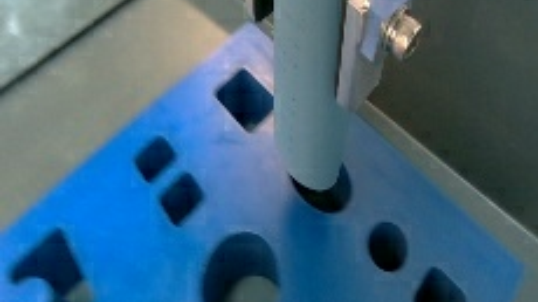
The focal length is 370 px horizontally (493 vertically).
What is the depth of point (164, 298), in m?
0.195
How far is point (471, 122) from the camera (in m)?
0.263
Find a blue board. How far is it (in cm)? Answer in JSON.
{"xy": [115, 284], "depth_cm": 20.0}
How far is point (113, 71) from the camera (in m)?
0.354
